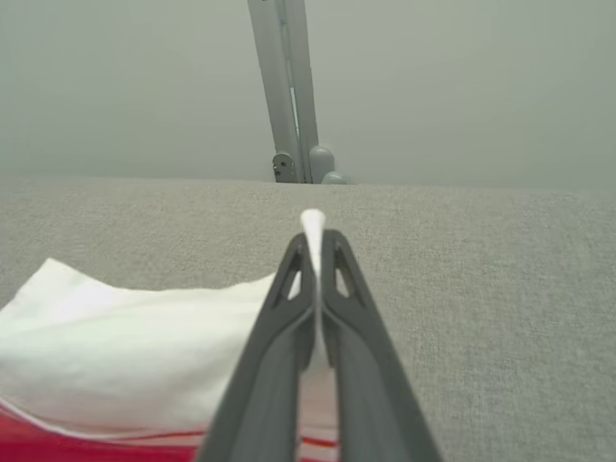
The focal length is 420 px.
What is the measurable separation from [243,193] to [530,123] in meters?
0.429

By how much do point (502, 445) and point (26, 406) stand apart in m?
0.182

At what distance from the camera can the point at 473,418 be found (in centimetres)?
19.2

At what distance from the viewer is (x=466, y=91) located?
0.563 metres

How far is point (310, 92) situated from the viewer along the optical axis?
61.4 centimetres

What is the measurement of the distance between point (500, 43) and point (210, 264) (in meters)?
0.461

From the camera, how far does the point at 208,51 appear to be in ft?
1.948

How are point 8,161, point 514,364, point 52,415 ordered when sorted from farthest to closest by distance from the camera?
point 8,161
point 514,364
point 52,415

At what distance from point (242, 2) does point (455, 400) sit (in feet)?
1.758

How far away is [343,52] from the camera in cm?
56.7

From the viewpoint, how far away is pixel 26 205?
384 millimetres

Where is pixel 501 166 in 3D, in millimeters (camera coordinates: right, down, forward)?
(288, -95, 622)

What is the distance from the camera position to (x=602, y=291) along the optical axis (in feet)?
0.794

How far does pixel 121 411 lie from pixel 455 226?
249 millimetres

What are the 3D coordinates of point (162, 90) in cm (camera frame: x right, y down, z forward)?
(-22.9, -22.3, 65.0)

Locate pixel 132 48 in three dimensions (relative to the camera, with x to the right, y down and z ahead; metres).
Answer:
(-0.264, -0.276, 0.614)

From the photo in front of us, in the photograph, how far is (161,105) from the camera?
0.667m

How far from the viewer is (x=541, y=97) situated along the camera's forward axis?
0.545 m

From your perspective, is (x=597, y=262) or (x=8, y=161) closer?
(x=597, y=262)

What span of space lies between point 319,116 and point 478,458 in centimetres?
53.6

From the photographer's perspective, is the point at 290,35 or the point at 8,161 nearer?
the point at 290,35

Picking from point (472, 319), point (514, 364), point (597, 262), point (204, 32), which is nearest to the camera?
point (514, 364)

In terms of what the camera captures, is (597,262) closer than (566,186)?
Yes
